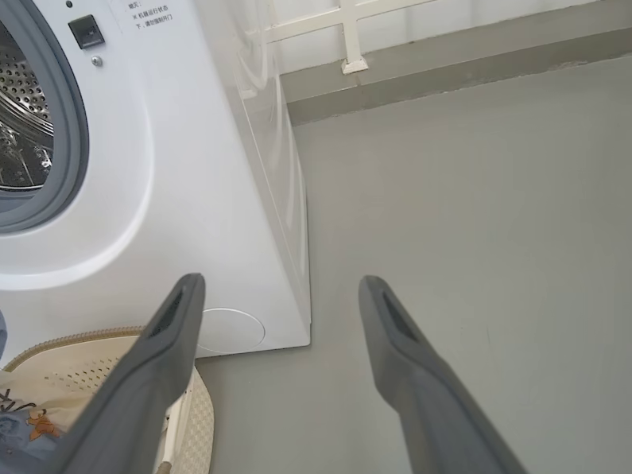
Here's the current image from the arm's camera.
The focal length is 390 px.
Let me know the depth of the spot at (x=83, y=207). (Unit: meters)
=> 0.386 m
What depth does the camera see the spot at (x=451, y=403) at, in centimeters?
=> 7.0 cm
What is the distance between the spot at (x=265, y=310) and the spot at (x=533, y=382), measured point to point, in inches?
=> 12.4 in
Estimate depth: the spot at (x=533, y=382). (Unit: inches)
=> 18.7 in
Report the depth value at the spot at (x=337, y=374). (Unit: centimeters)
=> 52.1 cm
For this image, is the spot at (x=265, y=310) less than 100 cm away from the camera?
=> Yes
